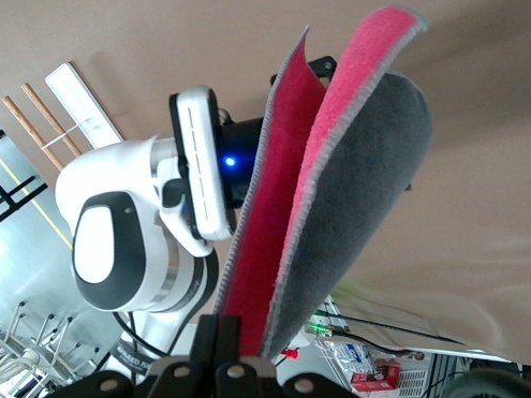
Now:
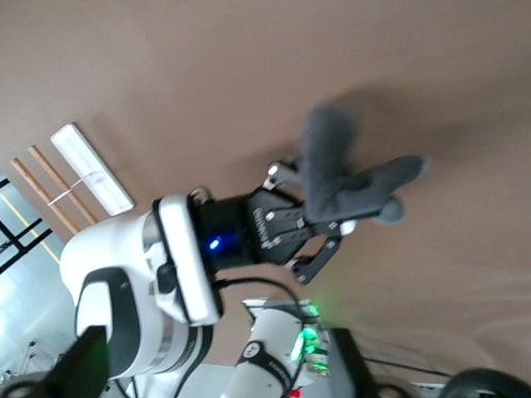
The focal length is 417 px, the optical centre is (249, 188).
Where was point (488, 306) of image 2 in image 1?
[502, 269]
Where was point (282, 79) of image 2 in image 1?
[303, 12]
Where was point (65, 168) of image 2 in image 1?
[61, 112]
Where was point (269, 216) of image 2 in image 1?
moved
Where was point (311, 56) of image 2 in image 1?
out of view
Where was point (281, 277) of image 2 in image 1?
hidden
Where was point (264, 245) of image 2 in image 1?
moved
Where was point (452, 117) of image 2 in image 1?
[489, 58]
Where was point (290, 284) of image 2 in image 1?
hidden
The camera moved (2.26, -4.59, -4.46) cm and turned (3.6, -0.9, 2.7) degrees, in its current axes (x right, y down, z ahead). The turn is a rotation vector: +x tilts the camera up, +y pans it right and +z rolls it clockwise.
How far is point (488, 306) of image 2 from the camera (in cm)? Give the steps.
Same point in image 1: (502, 269)
Lens distortion: small
Corrected for the turn = (502, 269) rotated by (-3.6, 0.9, -2.7) degrees = (519, 285)
Shift in x = 519 − 488 = 31 px
Pixels from centre = 519 − 249 = 270 px
Depth = (focal length × move right − pixels from centre × move ahead) ÷ shift = (417 × 2.26 − 270 × (-4.46)) ÷ 31 = (942.42 − (-1204.2)) ÷ 31 = 2146.62 ÷ 31 = 69.2 cm
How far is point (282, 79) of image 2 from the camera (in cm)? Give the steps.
Same point in image 1: (303, 12)
Lens distortion: small
Corrected for the turn = (303, 12) rotated by (-3.6, 0.9, -2.7) degrees = (301, 39)
Shift in y = 39 − 79 = -40 px
Pixels from centre = 39 − 188 = -149 px
Depth = (focal length × move down − pixels from centre × move ahead) ÷ shift = (417 × (-4.59) − (-149) × (-4.46)) ÷ (-40) = (-1914.03 − 664.54) ÷ (-40) = -2578.57 ÷ (-40) = 64.5 cm
